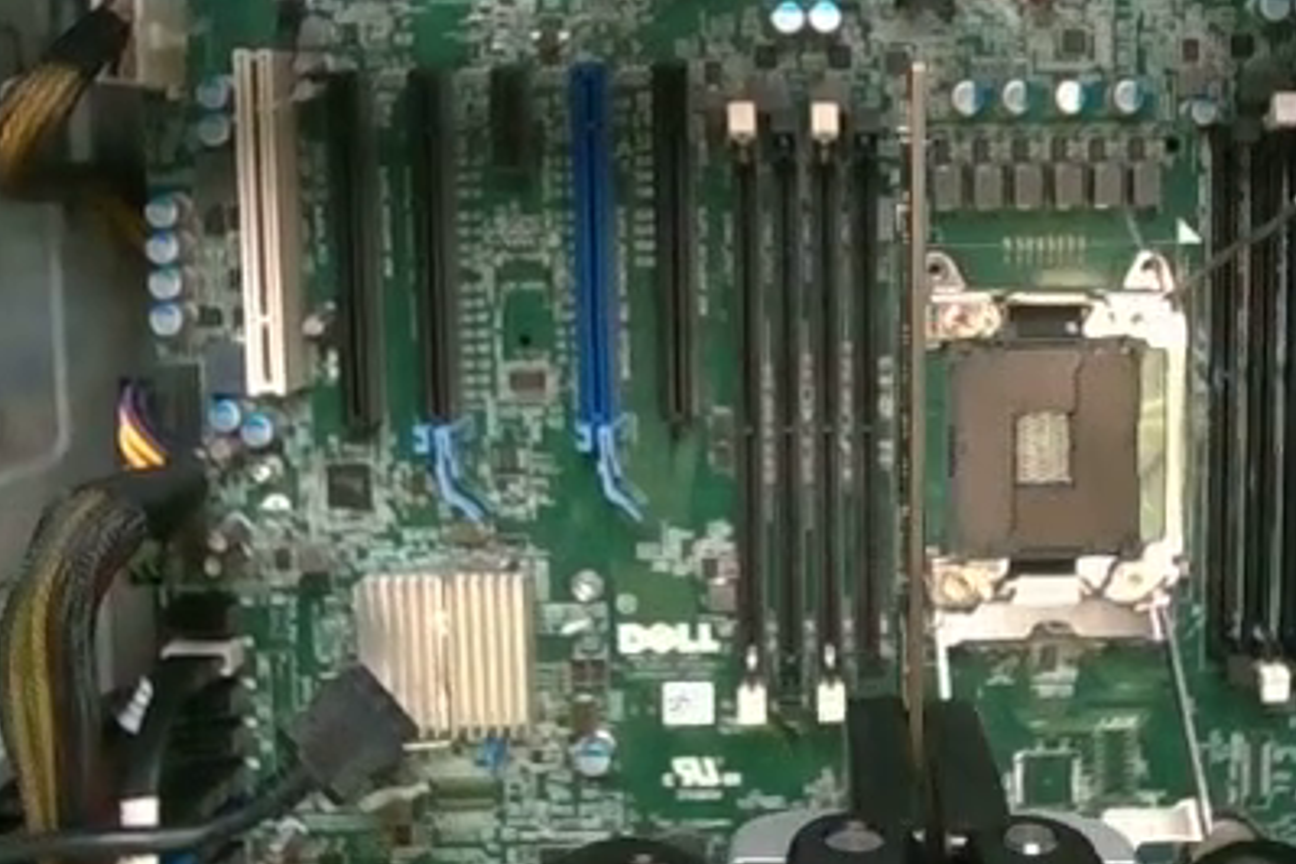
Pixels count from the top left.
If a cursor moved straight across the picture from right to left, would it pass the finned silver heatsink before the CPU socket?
No.

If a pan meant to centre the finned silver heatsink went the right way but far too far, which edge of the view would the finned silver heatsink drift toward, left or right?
Right.

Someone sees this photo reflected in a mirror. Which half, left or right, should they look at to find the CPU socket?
Left.

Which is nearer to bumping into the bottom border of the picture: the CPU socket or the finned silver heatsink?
The finned silver heatsink.

